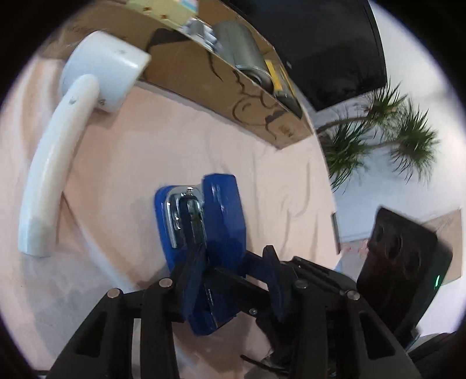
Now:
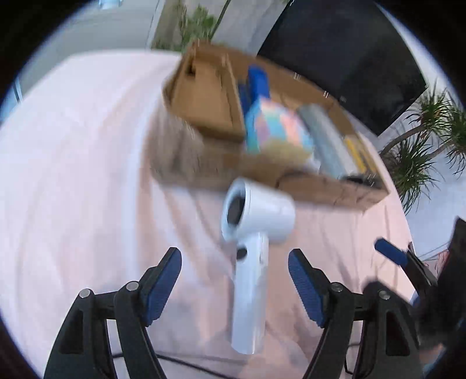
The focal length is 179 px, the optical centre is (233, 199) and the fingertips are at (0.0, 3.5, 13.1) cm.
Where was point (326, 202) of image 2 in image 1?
[221, 109]
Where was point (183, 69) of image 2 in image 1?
out of view
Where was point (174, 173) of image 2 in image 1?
[52, 43]
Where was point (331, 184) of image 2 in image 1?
[222, 66]
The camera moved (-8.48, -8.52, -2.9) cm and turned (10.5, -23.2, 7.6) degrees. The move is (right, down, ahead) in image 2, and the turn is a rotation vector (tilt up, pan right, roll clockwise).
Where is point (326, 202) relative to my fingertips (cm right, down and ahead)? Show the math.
Match in image 1: (221, 109)
Lens distortion: too large to triangulate
Depth by eye ~ 26.0 cm
Right of the camera ~ 14.8 cm
Down from the camera ~ 0.5 cm
Offset = (right, down, depth) - fingertips = (14.8, 0.5, 26.0) - (0.0, 3.5, 13.1) = (14.8, -3.0, 12.9) cm
If I closed now, would that point be between the fingertips? no
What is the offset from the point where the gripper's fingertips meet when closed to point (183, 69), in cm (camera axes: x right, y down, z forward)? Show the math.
Match in image 1: out of view, so can't triangulate
Depth by eye ~ 21.4 cm
Right of the camera ~ -7.7 cm
Down from the camera ~ -20.0 cm
Offset = (right, down, depth) - fingertips = (-7.7, -20.0, 21.4) - (0.0, 3.5, 13.1) = (-7.7, -23.5, 8.3) cm
If I closed now, would that point be between the fingertips? no
